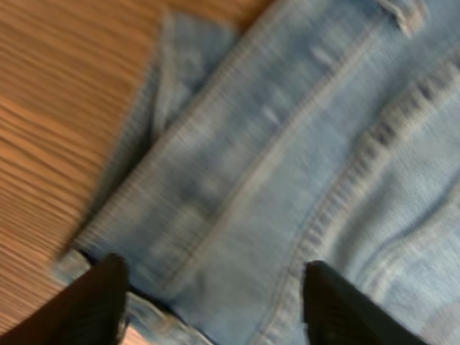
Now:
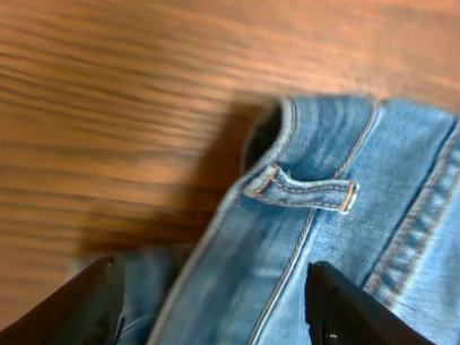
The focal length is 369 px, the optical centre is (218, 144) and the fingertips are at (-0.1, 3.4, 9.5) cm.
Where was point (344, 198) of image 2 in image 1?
[413, 11]
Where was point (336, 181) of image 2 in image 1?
out of view
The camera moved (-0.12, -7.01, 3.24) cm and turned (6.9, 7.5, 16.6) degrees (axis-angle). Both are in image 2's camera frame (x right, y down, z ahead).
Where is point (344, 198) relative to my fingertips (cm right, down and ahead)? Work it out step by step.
Match in image 1: (413, 11)
Lens distortion: small
Without the rotation = (413, 11) rotated by (-6.9, -7.5, -16.6) degrees = (314, 26)
Shift in y = 26 − 198 = -172 px
Pixels from centre = 26 − 144 = -118 px
Depth = (focal length × move down − pixels from centre × move ahead) ÷ shift = (369 × (-7.01) − (-118) × 3.24) ÷ (-172) = (-2586.69 − (-382.32)) ÷ (-172) = -2204.37 ÷ (-172) = 12.8 cm
Right of the camera = (x − centre x) × depth ÷ focal length = (344 − 218) × 12.8 ÷ 369 = 4.4 cm
Down from the camera = (y − centre y) × depth ÷ focal length = (198 − 144) × 12.8 ÷ 369 = 1.9 cm
Offset = (right, down, depth) − fingertips = (4.4, 1.9, 12.8) − (-0.1, 3.4, 9.5) = (4.5, -1.5, 3.3) cm
Between the fingers? no
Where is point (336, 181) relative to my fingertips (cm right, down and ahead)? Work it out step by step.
Match in image 1: out of view, so can't triangulate
Depth by eye ≈ 13.3 cm
Right of the camera = (x − centre x) × depth ÷ focal length = (336 − 218) × 13.3 ÷ 369 = 4.3 cm
Down from the camera = (y − centre y) × depth ÷ focal length = (181 − 144) × 13.3 ÷ 369 = 1.3 cm
Offset = (right, down, depth) − fingertips = (4.3, 1.3, 13.3) − (-0.1, 3.4, 9.5) = (4.4, -2.1, 3.8) cm
Between the fingers? no
